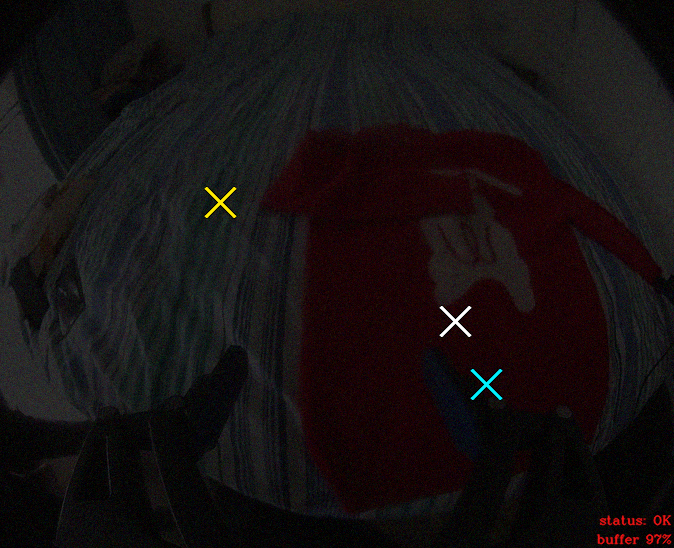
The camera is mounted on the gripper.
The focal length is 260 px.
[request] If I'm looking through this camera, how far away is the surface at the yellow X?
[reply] 0.296 meters from the camera.
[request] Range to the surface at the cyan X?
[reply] Its depth is about 0.170 meters.
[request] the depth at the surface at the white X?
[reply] 0.200 meters.
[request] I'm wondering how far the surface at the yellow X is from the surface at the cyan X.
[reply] I get 0.345 meters.
